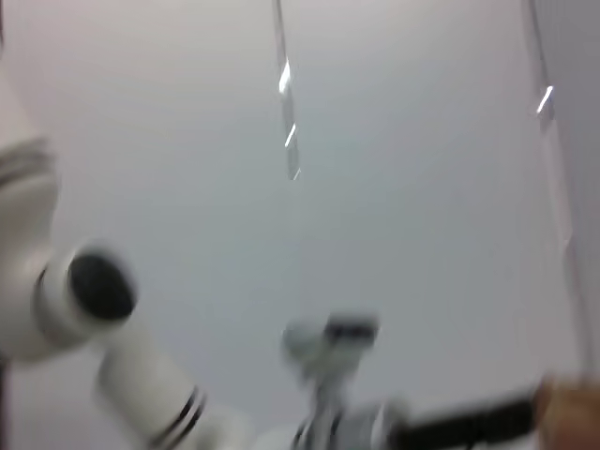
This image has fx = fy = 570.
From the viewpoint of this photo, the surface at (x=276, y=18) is 898 mm away.
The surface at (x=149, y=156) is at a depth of 838 mm.
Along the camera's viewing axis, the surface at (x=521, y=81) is 886 mm out.
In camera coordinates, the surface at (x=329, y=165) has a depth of 869 mm.
